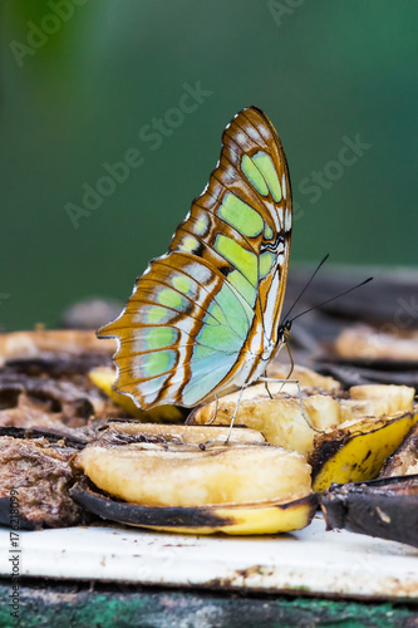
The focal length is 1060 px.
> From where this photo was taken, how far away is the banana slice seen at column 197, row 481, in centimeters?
19.3
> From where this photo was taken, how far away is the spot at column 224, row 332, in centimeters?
25.5
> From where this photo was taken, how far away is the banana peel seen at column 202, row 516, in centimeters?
19.1
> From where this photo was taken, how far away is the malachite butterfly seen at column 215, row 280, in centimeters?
25.2
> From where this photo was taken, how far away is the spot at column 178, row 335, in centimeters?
25.4
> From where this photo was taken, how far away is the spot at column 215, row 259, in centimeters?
25.1
